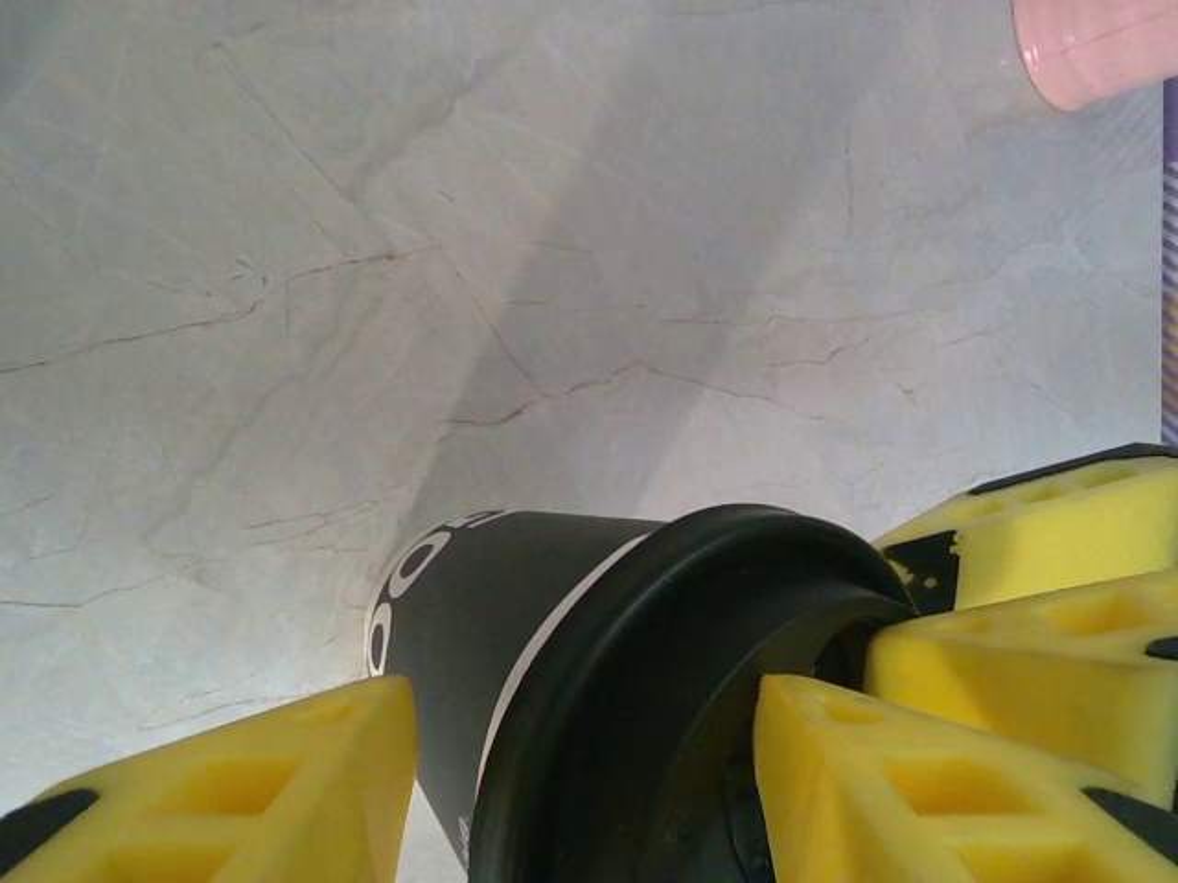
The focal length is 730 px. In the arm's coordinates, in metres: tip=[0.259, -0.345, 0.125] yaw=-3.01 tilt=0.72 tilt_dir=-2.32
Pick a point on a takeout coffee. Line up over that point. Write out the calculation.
Takeout coffee: at (553, 626)
Spot straight below the gripper: (584, 717)
Offset right in the picture ≈ 0.000 m
Offset up in the picture ≈ 0.009 m
Picture right, in the arm's axes = (cos(yaw), sin(yaw)) = (cos(-3.01), sin(-3.01)) = (-0.991, -0.131)
Picture up, in the arm's axes = (-sin(yaw), cos(yaw)) = (0.131, -0.991)
Move = offset right · picture right + offset up · picture up = 0.000 · (-0.991, -0.131) + 0.009 · (0.131, -0.991) = (0.001, -0.009) m
Goal = tip + move = (0.259, -0.345) + (0.001, -0.009) = (0.260, -0.354) m
Length of the move = √(0.001² + (-0.009)²) = 0.009 m
Lined up to begin with (within 0.02 m)? 0.009 < 0.02, so yes
